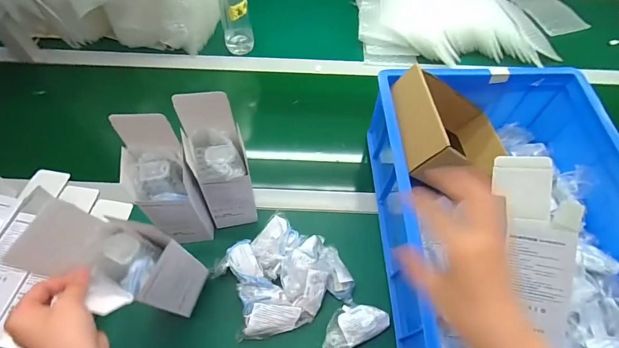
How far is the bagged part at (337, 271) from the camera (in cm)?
55.5
